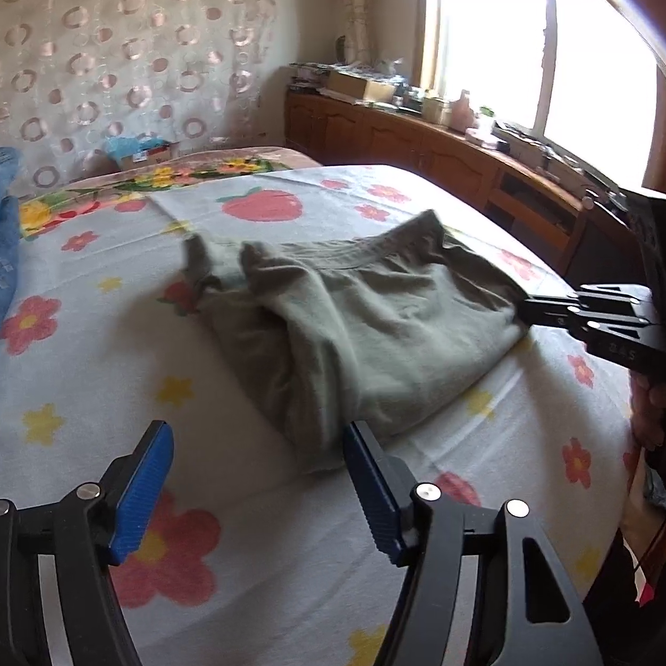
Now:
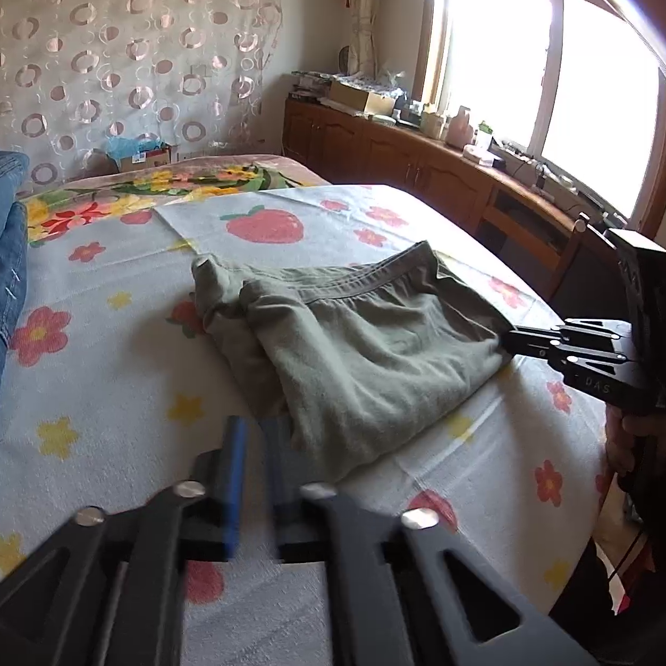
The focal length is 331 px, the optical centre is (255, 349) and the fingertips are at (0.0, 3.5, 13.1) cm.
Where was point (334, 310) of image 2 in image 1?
[335, 280]
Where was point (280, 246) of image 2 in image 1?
[277, 224]
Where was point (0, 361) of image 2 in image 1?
out of view
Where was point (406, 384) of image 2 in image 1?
[420, 356]
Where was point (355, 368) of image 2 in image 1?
[362, 340]
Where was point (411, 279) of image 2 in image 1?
[418, 249]
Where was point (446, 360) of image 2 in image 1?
[460, 331]
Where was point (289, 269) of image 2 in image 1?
[288, 243]
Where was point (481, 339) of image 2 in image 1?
[496, 308]
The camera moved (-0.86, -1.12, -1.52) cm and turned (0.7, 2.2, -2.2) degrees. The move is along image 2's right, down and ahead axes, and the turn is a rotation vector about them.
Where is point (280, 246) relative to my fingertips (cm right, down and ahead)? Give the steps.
Same point in image 1: (277, 224)
Lens distortion: too large to triangulate
Estimated depth ~ 27.8 cm
Right of the camera ~ 2.2 cm
Down from the camera ~ -9.0 cm
From the fingertips = (right, down, depth) - fingertips = (2.2, -9.0, 27.8) - (0.0, 3.5, 13.1) = (2.2, -12.5, 14.7) cm
Is that point where the fingertips would close? no
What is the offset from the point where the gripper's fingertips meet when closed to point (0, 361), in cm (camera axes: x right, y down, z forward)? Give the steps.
Same point in image 1: out of view, so can't triangulate
Estimated depth ~ 15.7 cm
Right of the camera ~ -15.5 cm
Down from the camera ~ 0.8 cm
From the fingertips = (right, down, depth) - fingertips = (-15.5, 0.8, 15.7) - (0.0, 3.5, 13.1) = (-15.5, -2.7, 2.6) cm
Is that point where the fingertips would close? no
